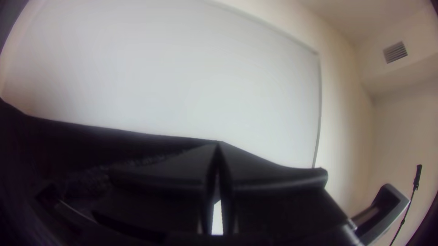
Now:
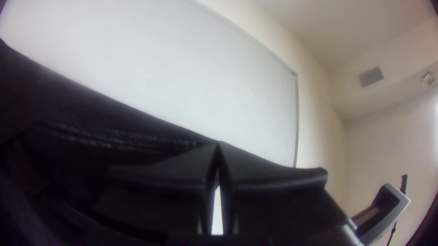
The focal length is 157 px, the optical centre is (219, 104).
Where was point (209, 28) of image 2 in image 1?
[227, 27]
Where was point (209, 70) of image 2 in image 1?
[231, 68]
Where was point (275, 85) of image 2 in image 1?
[297, 70]
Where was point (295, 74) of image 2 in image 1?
[317, 54]
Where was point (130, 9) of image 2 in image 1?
[151, 25]
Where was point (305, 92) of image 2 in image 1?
[329, 72]
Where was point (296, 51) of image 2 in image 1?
[318, 30]
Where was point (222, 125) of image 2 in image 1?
[246, 114]
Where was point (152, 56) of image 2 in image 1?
[179, 65]
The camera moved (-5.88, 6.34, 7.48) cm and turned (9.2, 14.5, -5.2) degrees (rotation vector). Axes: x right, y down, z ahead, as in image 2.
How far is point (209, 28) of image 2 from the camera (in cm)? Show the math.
Same point in image 1: (227, 27)
Lens distortion: too large to triangulate
Depth ≈ 52.6 cm
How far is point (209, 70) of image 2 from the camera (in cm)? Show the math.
Same point in image 1: (231, 68)
Lens distortion: small
Without the rotation = (231, 68) rotated by (-9.2, -14.5, 5.2) degrees = (193, 93)
Shift in y = 93 − 70 = 23 px
Pixels from centre = 93 − 104 = -11 px
Depth = (focal length × move down − pixels from centre × move ahead) ÷ shift = (157 × 6.34 − (-11) × 7.48) ÷ 23 = (995.38 − (-82.28)) ÷ 23 = 1077.66 ÷ 23 = 46.9 cm
